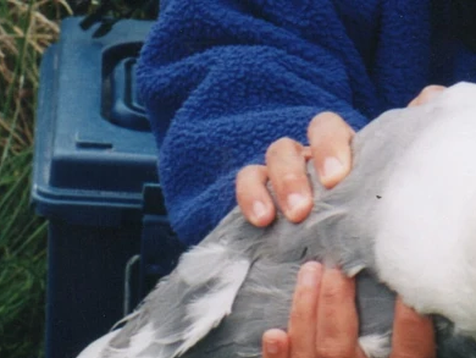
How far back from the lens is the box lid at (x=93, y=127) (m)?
Approx. 1.50 m
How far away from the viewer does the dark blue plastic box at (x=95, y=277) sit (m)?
Approx. 1.49 m
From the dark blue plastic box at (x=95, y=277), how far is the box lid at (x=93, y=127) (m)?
Approx. 0.12 m
